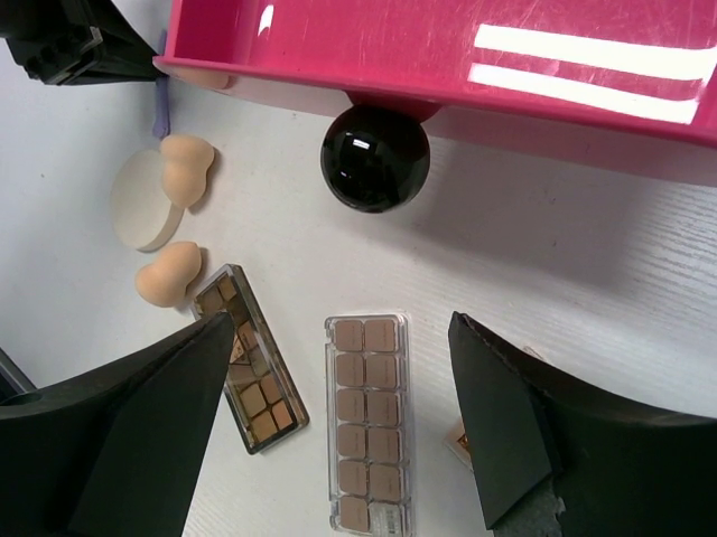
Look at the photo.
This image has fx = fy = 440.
farther from camera (the round black knob at (374, 150) vs the brown palette at (267, 407)) ... brown palette
width (the round black knob at (374, 150)) (centimetres) ... 3
